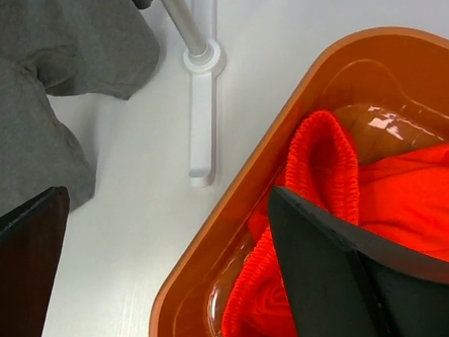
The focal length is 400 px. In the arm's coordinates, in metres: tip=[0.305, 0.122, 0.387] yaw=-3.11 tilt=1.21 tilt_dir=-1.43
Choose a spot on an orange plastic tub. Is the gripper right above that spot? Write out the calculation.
Orange plastic tub: pixel (408, 89)
Spot straight below the gripper: (253, 247)
Error right in the image ≈ 0.178 m
Error up in the image ≈ 0.154 m
Image right, in the arm's axes = (cos(yaw), sin(yaw)) = (cos(-3.11), sin(-3.11)) = (-1.000, -0.032)
Image up, in the arm's axes = (-sin(yaw), cos(yaw)) = (0.032, -1.000)
Move = error right × image right + error up × image up = 0.178 × (-1.000, -0.032) + 0.154 × (0.032, -1.000) = (-0.173, -0.160) m
New position = tip + move = (0.305, 0.122) + (-0.173, -0.160) = (0.132, -0.038) m
Length of the move = √((-0.173)² + (-0.160)²) = 0.236 m
Lined up (within 0.02 m)? 0.236 ≥ 0.02, so no
